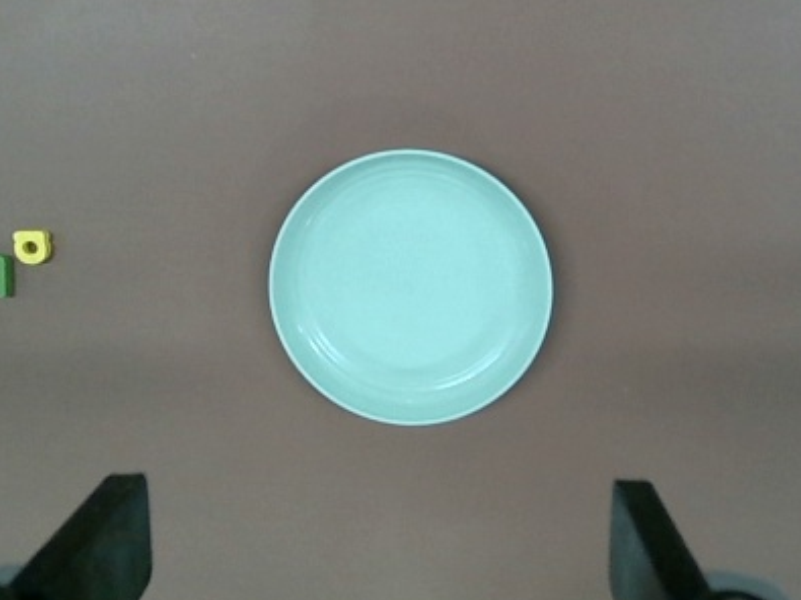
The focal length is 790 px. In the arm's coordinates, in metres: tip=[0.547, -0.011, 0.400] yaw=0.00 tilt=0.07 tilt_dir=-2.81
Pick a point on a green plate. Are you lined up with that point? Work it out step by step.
Green plate: pixel (410, 286)
Going straight down, the gripper lands at: (455, 218)
Offset right in the picture ≈ -0.033 m
Offset up in the picture ≈ -0.050 m
Picture right, in the arm's axes = (cos(yaw), sin(yaw)) = (cos(0.00), sin(0.00)) = (1.000, 0.000)
Picture up, in the arm's axes = (-sin(yaw), cos(yaw)) = (0.000, 1.000)
Move = offset right × picture right + offset up × picture up = -0.033 × (1.000, 0.000) + (-0.050) × (0.000, 1.000) = (-0.033, -0.050) m
Goal = tip + move = (0.547, -0.011) + (-0.033, -0.050) = (0.514, -0.061) m
Length of the move = √((-0.033)² + (-0.050)²) = 0.060 m
Lined up (within 0.02 m)? 0.060 ≥ 0.02, so no
